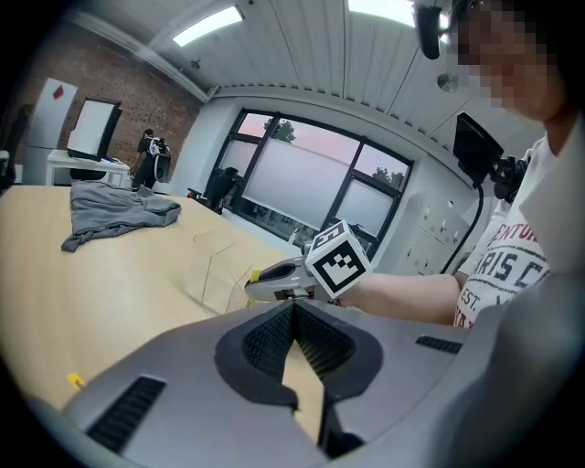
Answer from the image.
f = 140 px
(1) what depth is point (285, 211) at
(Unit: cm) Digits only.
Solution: 250.0
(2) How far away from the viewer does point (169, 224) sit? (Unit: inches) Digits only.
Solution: 16.2
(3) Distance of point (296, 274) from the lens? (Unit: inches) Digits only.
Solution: 8.3
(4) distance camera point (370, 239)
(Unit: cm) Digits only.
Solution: 218.8
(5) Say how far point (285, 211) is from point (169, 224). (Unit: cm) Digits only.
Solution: 214.5
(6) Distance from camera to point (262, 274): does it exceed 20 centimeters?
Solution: Yes.
